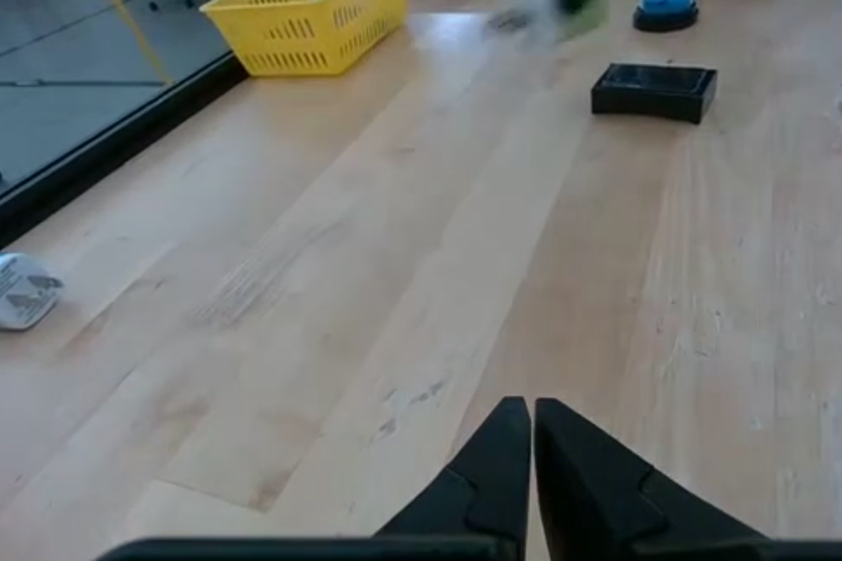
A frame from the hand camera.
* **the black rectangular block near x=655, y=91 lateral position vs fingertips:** 8.6 centimeters to the right
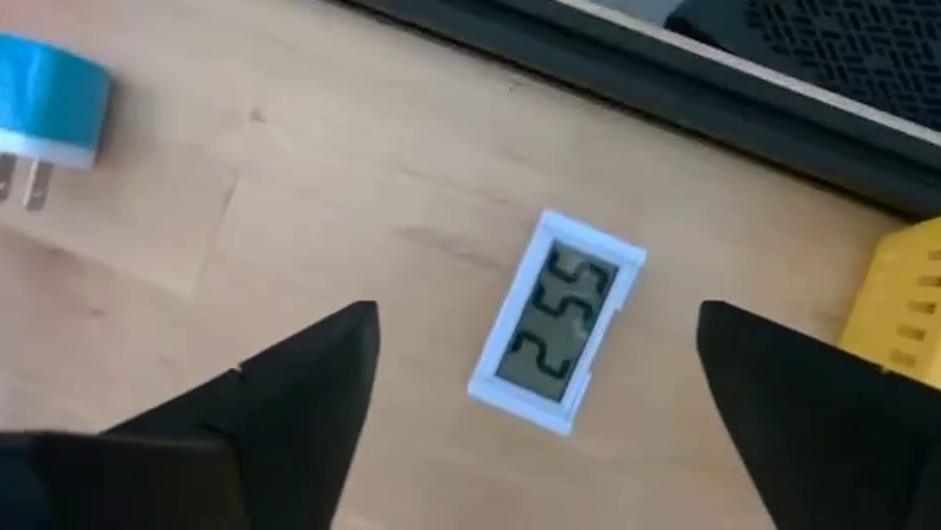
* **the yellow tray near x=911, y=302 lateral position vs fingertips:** 10.2 centimeters to the right
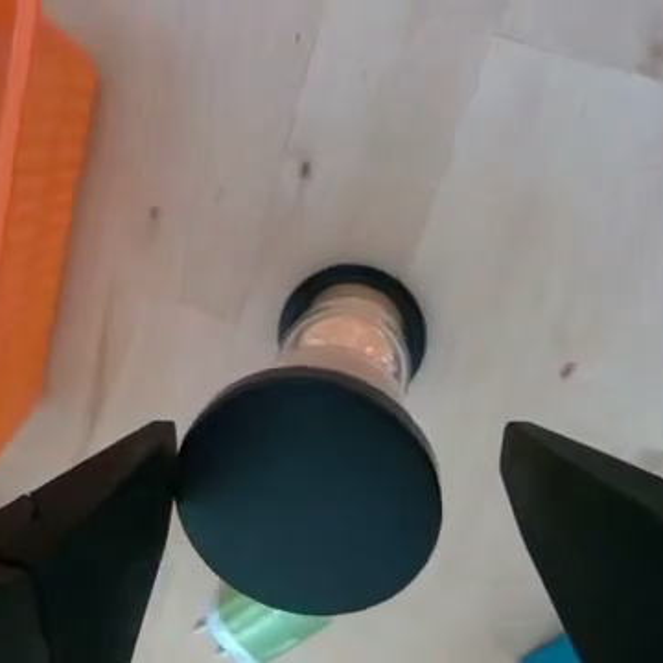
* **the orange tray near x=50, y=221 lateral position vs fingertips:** 7.7 centimeters to the left
